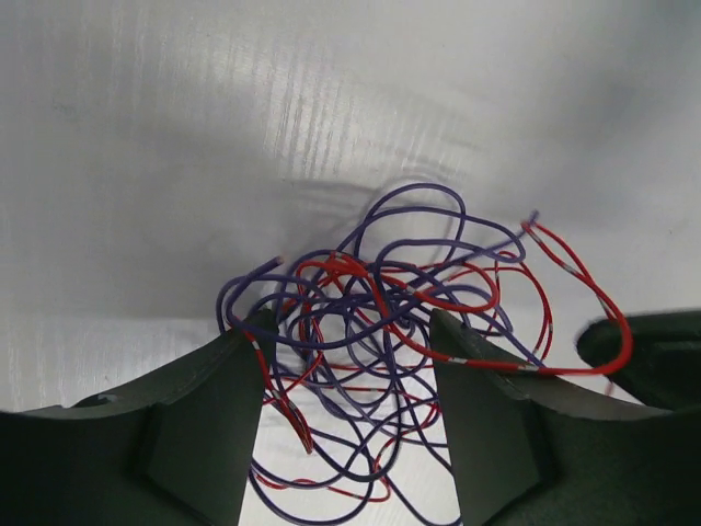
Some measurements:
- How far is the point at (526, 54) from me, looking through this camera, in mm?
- 153 mm
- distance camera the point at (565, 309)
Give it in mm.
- 230 mm
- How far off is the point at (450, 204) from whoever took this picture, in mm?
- 167 mm
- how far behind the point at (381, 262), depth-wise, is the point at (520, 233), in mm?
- 29 mm
